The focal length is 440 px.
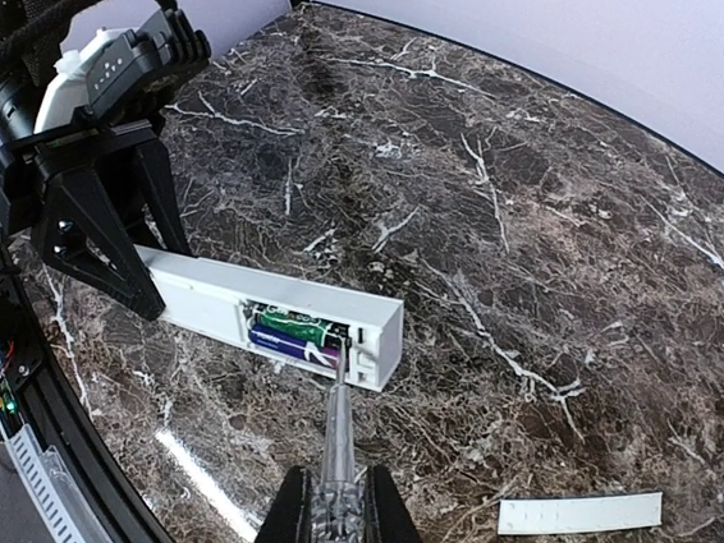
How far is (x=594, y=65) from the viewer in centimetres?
49.2

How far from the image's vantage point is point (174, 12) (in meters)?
0.13

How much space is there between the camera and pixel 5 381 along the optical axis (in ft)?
1.39

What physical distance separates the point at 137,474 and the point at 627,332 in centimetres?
49.1

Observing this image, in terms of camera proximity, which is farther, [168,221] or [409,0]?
[409,0]

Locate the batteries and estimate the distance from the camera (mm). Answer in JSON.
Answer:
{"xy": [298, 334], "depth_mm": 162}

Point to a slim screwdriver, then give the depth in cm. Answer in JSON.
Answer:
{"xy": [338, 433], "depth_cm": 10.7}

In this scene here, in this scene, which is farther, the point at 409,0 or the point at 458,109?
the point at 409,0

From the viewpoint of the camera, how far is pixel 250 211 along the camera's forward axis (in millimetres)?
494

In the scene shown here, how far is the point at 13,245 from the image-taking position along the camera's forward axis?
1.776ft

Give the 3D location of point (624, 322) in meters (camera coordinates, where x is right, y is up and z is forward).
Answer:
(0.254, -0.050, 0.370)

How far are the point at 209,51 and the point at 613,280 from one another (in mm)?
406

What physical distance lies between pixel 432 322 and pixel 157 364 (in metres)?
0.28

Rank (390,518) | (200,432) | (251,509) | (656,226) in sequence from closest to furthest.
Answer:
(390,518) < (251,509) < (200,432) < (656,226)

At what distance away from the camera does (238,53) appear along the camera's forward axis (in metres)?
0.68

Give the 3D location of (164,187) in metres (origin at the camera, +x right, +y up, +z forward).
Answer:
(-0.101, 0.043, 0.205)

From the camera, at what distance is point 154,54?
130 mm

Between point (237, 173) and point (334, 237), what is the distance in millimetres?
168

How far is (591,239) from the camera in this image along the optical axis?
416 millimetres
